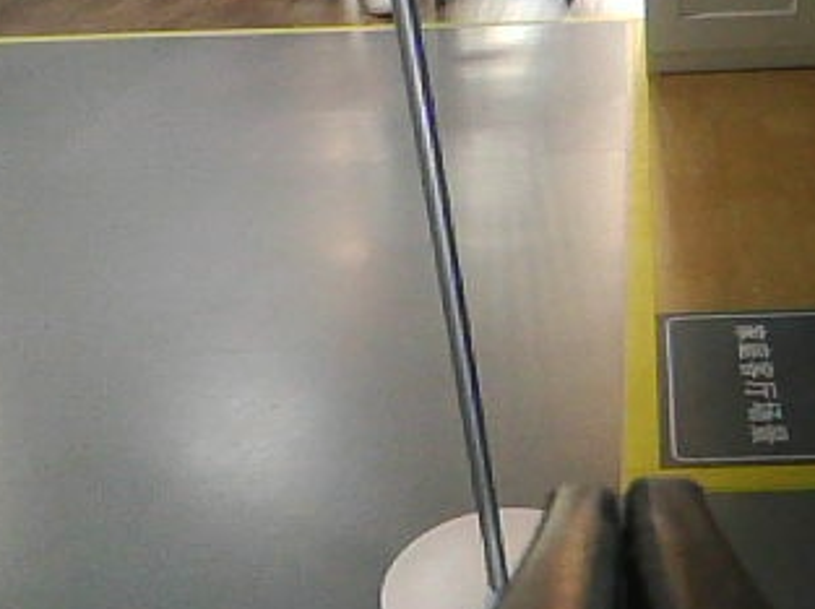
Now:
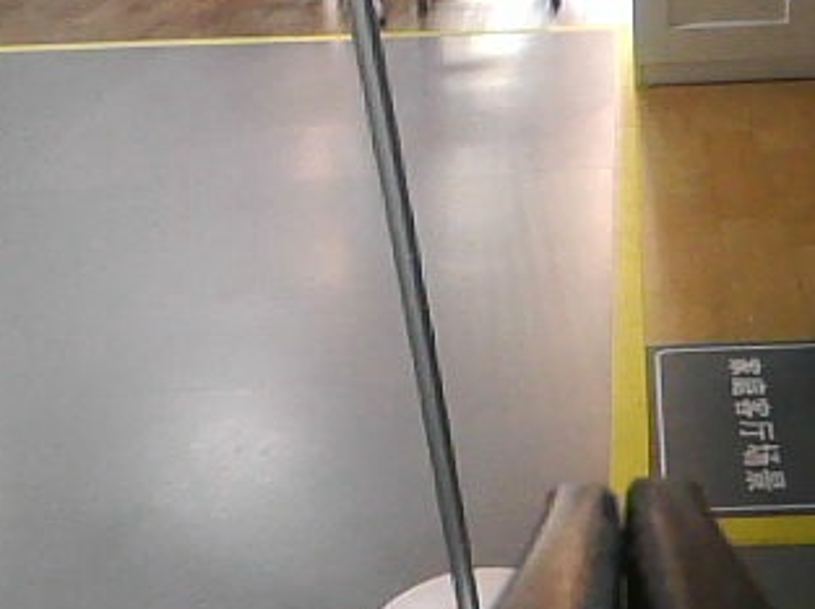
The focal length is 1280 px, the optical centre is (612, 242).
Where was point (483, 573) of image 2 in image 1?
[508, 515]
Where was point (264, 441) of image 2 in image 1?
[295, 398]
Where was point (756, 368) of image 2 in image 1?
[761, 334]
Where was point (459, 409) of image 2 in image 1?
[479, 371]
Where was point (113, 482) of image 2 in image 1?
[154, 435]
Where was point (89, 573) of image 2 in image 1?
[135, 515]
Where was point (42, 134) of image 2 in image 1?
[75, 118]
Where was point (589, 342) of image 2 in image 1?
[602, 310]
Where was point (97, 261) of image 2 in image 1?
[132, 236]
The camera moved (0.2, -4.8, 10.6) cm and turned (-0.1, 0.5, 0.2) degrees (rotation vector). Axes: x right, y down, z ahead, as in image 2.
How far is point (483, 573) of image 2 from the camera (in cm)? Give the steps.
Match in image 1: (508, 515)
Lens distortion: small
Corrected for the turn = (508, 515) rotated by (0.1, -0.5, -0.2) degrees = (498, 513)
Disparity in y = 513 - 573 = -60 px
Pixels from centre = 513 - 242 = 271 px
Depth = (focal length * move down - pixels from centre * move ahead) / disparity = (1280 * (-4.8) - 271 * 10.6) / (-60) = (-6144 - 2872.6) / (-60) = -9016.6 / (-60) = 150.3 cm
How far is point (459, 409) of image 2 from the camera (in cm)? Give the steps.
Match in image 1: (479, 371)
Lens distortion: small
Corrected for the turn = (479, 371) rotated by (0.1, -0.5, -0.2) degrees = (468, 369)
Disparity in y = 369 - 409 = -40 px
Pixels from centre = 369 - 242 = 127 px
Depth = (focal length * move down - pixels from centre * move ahead) / disparity = (1280 * (-4.8) - 127 * 10.6) / (-40) = (-6144 - 1346.2) / (-40) = -7490.2 / (-40) = 187.3 cm
